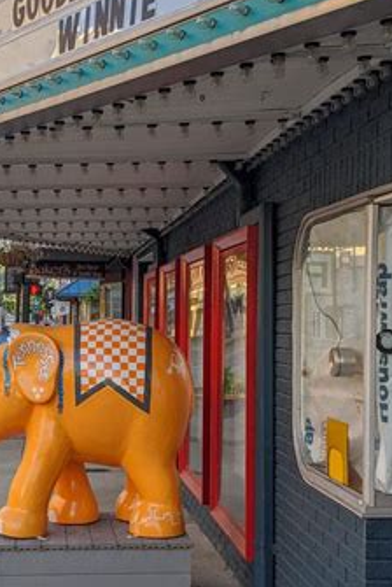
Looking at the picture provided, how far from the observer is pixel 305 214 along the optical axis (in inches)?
196

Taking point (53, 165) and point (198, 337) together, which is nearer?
point (53, 165)

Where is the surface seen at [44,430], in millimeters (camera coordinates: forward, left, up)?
(5715, 921, -830)

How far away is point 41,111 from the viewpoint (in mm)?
4218

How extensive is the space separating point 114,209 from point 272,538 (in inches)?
150

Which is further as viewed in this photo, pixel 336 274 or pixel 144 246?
pixel 144 246

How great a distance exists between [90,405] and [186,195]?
2.45 metres

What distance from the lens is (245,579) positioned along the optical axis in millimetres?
6155

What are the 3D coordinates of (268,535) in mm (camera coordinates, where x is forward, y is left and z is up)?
(5513, -415, -1391)

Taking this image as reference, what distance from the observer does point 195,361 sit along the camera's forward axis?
8744 millimetres

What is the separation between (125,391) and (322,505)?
1526 millimetres

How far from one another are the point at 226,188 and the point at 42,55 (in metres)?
2.90

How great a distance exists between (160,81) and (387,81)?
3.12 feet

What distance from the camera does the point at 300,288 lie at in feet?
16.9

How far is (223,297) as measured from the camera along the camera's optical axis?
290 inches

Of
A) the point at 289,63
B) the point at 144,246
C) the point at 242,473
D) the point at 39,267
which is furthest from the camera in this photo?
the point at 39,267

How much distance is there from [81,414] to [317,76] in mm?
2710

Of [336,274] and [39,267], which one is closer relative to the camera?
[336,274]

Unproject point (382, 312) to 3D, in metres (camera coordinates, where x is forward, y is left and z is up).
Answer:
(4.19, -0.81, -0.08)

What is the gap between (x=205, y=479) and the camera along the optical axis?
7894mm

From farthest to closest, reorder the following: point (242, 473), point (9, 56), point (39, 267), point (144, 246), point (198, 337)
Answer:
1. point (39, 267)
2. point (144, 246)
3. point (198, 337)
4. point (242, 473)
5. point (9, 56)

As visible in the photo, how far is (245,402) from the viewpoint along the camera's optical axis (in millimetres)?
6373

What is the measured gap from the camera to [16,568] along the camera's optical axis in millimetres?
5413
